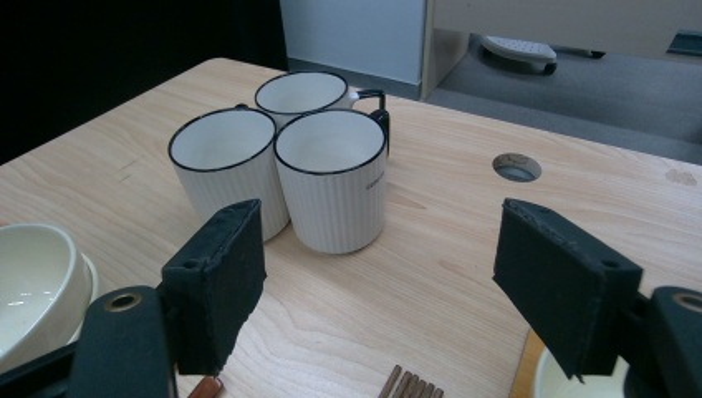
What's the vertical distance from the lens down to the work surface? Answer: approx. 0.252 m
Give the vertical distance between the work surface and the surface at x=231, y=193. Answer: approx. 0.071 m
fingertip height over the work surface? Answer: approx. 0.169 m
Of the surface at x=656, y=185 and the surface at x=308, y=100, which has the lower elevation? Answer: the surface at x=656, y=185
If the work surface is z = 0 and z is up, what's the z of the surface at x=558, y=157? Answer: approx. 0.000 m
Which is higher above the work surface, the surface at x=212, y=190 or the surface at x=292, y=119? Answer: the surface at x=292, y=119
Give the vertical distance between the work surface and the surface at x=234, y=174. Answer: approx. 0.088 m
